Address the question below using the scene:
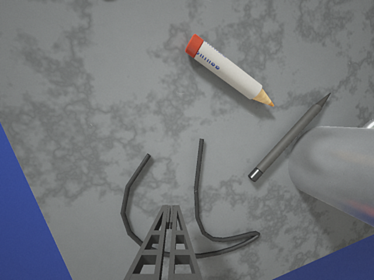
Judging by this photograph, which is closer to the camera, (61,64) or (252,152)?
(61,64)

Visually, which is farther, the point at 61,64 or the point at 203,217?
the point at 203,217

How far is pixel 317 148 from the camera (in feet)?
0.494

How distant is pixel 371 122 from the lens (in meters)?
0.162

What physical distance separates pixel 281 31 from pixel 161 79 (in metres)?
0.132

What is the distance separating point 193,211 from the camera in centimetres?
16.5

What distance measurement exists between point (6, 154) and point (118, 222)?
1.012 meters

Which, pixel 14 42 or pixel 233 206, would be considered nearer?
pixel 14 42

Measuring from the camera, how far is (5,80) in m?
0.120

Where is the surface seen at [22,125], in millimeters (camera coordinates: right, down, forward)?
(-135, -12, 126)

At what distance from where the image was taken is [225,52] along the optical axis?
14.9 centimetres

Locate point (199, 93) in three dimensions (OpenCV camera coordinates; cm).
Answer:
(1.3, -4.6, 14.9)

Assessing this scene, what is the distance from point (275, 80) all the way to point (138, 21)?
143mm

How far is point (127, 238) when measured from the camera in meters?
0.155

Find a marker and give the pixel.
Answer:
(226, 70)

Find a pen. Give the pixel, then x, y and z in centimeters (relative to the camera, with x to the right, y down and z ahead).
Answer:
[287,139], at (10.7, 0.0, 16.4)

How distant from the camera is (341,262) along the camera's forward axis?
128.4 cm

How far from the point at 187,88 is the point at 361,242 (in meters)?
2.078

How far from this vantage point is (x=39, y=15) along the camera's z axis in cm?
11.9
